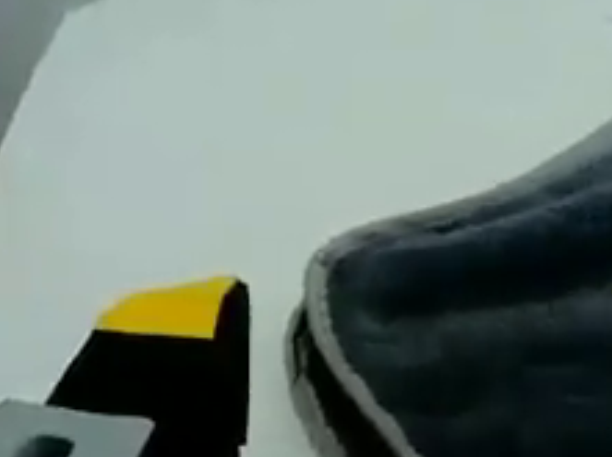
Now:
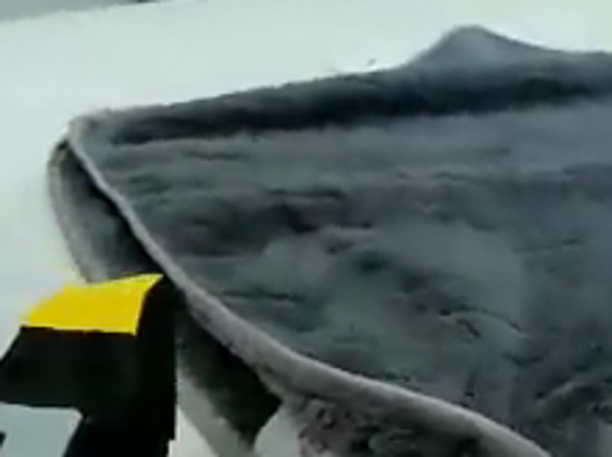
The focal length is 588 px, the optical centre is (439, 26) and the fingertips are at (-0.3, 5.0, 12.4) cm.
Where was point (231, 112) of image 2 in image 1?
[576, 243]
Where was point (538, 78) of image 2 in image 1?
out of view
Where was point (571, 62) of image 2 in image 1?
out of view
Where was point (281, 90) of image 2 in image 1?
out of view
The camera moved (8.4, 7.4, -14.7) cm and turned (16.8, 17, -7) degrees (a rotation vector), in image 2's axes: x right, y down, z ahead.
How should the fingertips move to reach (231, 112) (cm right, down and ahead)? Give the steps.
In image 1: (576, 243)
Lens distortion: large, but it has little effect on this depth
With the camera's turn undone = (576, 243) rotated by (-16.8, -17, 7) degrees = (363, 470)
Shift in y = 470 - 112 = 358 px
Pixels from centre = 470 - 26 = 444 px
Depth = (focal length × move down - pixels from centre × move ahead) / shift = (588 × 7.4 - 444 × (-14.7)) / 358 = (4351.2 - (-6526.8)) / 358 = 10878 / 358 = 30.4 cm
Right of the camera ≈ -11.3 cm
Down from the camera ≈ 4.7 cm
Offset = (right, down, depth) - fingertips = (-11.3, 4.7, 30.4) - (-0.3, 5.0, 12.4) = (-11.0, -0.3, 18.0) cm
Would closing now pinch that exact spot? no
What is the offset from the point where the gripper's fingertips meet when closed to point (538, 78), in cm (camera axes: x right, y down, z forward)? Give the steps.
In image 1: out of view, so can't triangulate
Estimated depth ≈ 34.3 cm
Right of the camera = (x - centre x) × depth / focal length = (538 - 439) × 34.3 / 588 = 5.8 cm
Down from the camera = (y - centre y) × depth / focal length = (78 - 26) × 34.3 / 588 = 3.0 cm
Offset = (right, down, depth) - fingertips = (5.8, 3.0, 34.3) - (-0.3, 5.0, 12.4) = (6.1, -2.0, 21.9) cm
Would closing now pinch that exact spot? no
